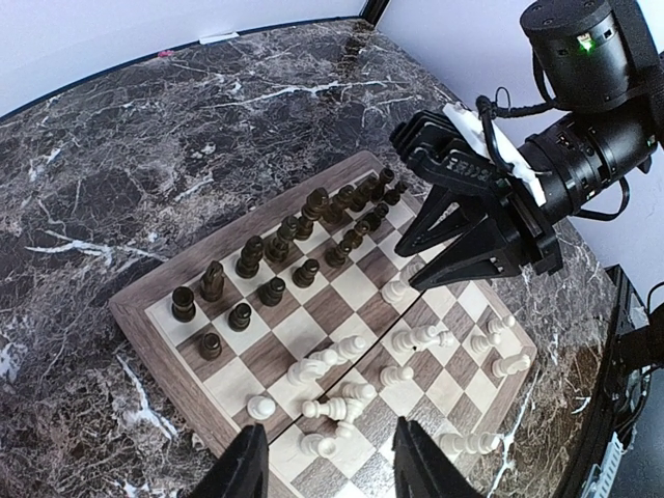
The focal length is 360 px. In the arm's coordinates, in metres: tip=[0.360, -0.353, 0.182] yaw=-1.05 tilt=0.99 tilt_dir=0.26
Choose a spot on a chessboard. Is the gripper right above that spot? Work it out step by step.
Chessboard: pixel (452, 394)
Going straight down, the gripper lands at: (247, 435)
Error right in the image: about 0.164 m
Error up in the image: about 0.029 m
Image right, in the arm's axes = (cos(yaw), sin(yaw)) = (cos(-1.05), sin(-1.05)) = (0.498, -0.867)
Image up, in the arm's axes = (-sin(yaw), cos(yaw)) = (0.867, 0.498)
Move = error right * image right + error up * image up = 0.164 * (0.498, -0.867) + 0.029 * (0.867, 0.498) = (0.107, -0.128) m
Target = tip + move = (0.360, -0.353) + (0.107, -0.128) = (0.467, -0.481) m
Length of the move = sqrt(0.107^2 + (-0.128)^2) = 0.167 m
Lined up (within 0.02 m)? 0.167 >= 0.02, so no
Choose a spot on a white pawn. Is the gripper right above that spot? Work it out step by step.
White pawn: pixel (505, 367)
Going straight down, the gripper lands at: (247, 435)
Error right in the image: about 0.217 m
Error up in the image: about 0.047 m
Image right, in the arm's axes = (cos(yaw), sin(yaw)) = (cos(-1.05), sin(-1.05)) = (0.498, -0.867)
Image up, in the arm's axes = (-sin(yaw), cos(yaw)) = (0.867, 0.498)
Move = error right * image right + error up * image up = 0.217 * (0.498, -0.867) + 0.047 * (0.867, 0.498) = (0.149, -0.165) m
Target = tip + move = (0.360, -0.353) + (0.149, -0.165) = (0.509, -0.518) m
Length of the move = sqrt(0.149^2 + (-0.165)^2) = 0.222 m
Lined up (within 0.02 m)? 0.222 >= 0.02, so no
